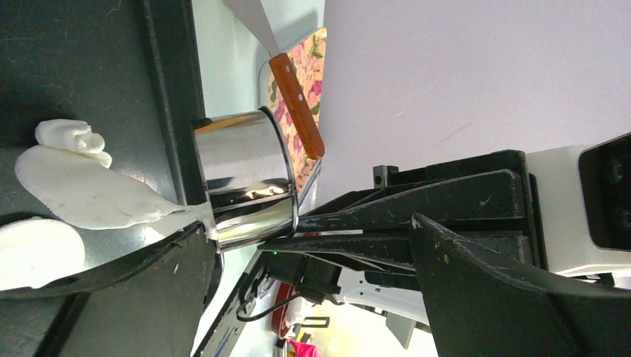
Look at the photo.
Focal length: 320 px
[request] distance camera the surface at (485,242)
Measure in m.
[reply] 0.141 metres.
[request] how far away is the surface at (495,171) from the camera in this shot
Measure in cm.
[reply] Approximately 14.4 centimetres.
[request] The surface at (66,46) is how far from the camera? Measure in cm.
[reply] Around 16.3 centimetres.
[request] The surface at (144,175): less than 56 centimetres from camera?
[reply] Yes
